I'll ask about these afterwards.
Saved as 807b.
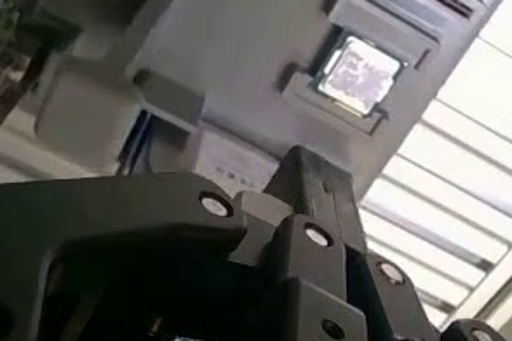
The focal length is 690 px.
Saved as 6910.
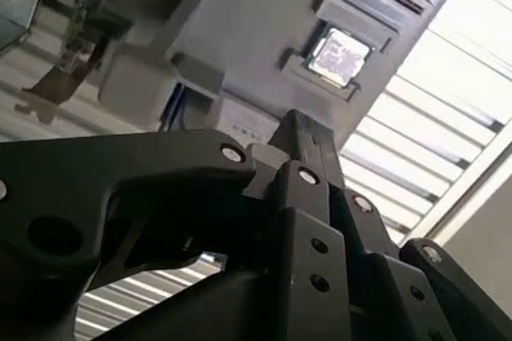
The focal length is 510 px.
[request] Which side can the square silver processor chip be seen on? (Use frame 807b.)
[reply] right
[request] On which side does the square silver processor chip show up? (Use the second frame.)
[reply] right
